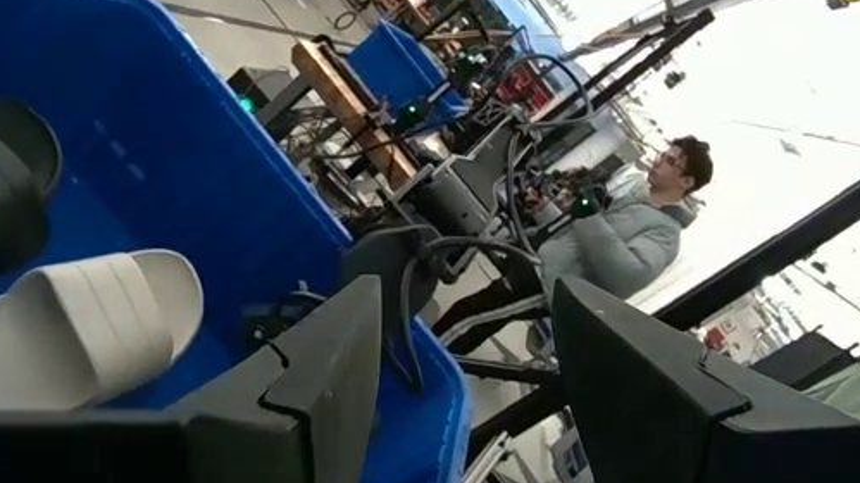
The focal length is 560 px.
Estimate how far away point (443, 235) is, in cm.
49.9
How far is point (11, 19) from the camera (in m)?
0.468
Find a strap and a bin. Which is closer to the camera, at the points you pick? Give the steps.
Strap: at (100, 287), depth: about 39.6 cm
Bin: at (0, 23), depth: about 46.3 cm
Compare the depths: 39.6 < 46.3
Answer: strap
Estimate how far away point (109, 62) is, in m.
0.588
